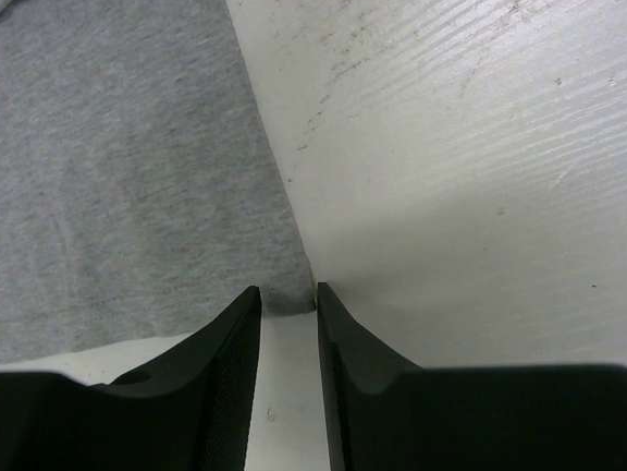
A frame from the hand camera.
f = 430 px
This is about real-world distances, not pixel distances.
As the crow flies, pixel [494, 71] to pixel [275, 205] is 8cm.
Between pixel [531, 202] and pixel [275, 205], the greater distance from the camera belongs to pixel [275, 205].
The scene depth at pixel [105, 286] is 19cm.
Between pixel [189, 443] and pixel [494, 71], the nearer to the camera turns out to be pixel [189, 443].
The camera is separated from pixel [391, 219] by 14cm.
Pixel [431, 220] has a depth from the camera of 13cm.
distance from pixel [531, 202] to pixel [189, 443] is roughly 11cm
